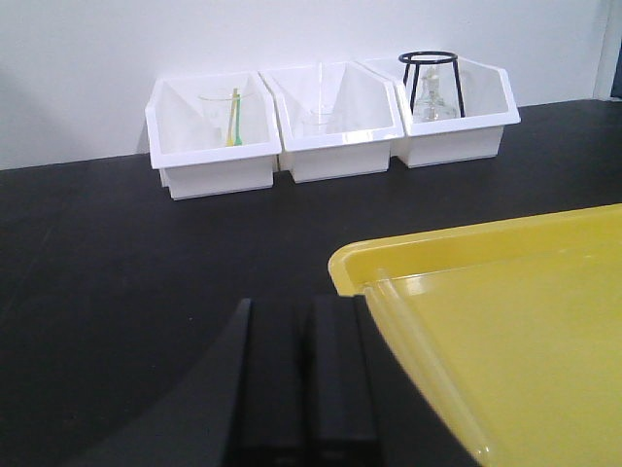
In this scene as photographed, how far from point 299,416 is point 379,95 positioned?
61.9cm

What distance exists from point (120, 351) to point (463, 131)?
19.32 inches

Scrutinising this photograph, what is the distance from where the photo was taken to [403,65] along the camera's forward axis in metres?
0.718

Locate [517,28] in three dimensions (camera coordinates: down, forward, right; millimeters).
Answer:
(-320, 836, 371)

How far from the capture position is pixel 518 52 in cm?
85.6

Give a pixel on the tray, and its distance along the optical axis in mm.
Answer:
(505, 244), 439 mm

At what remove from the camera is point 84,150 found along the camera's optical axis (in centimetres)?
77.1

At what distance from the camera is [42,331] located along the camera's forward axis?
1.314ft

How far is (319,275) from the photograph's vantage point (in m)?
0.447

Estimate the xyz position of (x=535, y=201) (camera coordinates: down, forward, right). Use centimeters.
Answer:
(-1.4, 55.6, 26.7)

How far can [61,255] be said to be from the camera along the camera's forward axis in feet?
1.668

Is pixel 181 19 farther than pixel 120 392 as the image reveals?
Yes

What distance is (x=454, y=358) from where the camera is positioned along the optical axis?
0.347 meters

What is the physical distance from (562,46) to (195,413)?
0.988 m

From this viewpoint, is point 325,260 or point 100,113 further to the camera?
point 100,113

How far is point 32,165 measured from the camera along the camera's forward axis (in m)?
0.762

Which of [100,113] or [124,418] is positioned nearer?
[124,418]

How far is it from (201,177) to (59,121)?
301mm

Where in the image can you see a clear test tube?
[432, 356]
